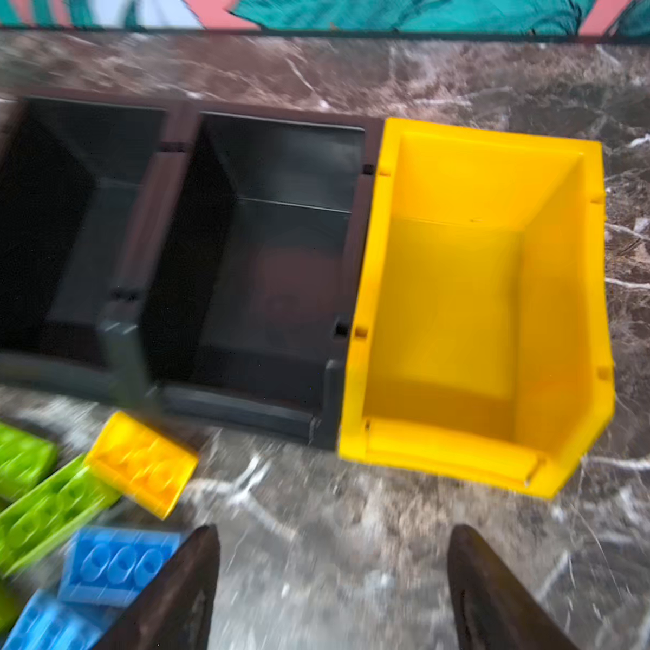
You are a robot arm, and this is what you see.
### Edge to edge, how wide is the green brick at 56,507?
3.8 cm

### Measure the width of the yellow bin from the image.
12.0 cm

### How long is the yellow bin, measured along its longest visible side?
18.3 cm

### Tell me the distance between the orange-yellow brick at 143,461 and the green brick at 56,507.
6.3 cm

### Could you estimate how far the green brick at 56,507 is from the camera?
23.0 cm

